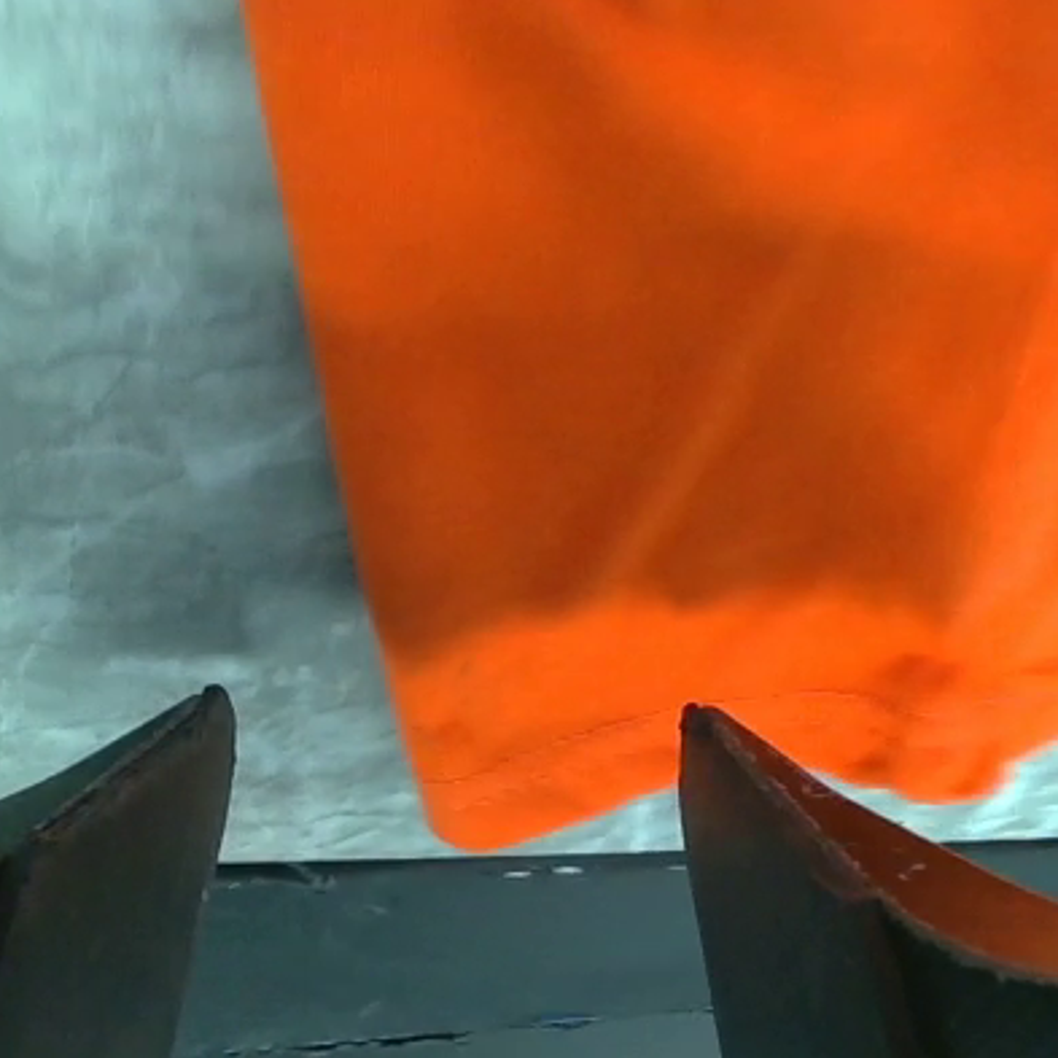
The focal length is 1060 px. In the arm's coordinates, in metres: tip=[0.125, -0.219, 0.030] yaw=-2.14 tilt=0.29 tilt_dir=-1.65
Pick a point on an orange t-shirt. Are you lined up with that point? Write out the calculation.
Orange t-shirt: at (835, 340)
Where the gripper would land: (429, 642)
Error right in the picture ≈ 0.057 m
Error up in the picture ≈ 0.044 m
Picture right, in the arm's axes = (cos(yaw), sin(yaw)) = (cos(-2.14), sin(-2.14)) = (-0.539, -0.842)
Picture up, in the arm's axes = (-sin(yaw), cos(yaw)) = (0.842, -0.539)
Move = error right · picture right + error up · picture up = 0.057 · (-0.539, -0.842) + 0.044 · (0.842, -0.539) = (0.006, -0.072) m
New position = tip + move = (0.125, -0.219) + (0.006, -0.072) = (0.131, -0.291) m
Distance to move = √(0.006² + (-0.072)²) = 0.072 m
Lined up (within 0.02 m)? 0.072 ≥ 0.02, so no
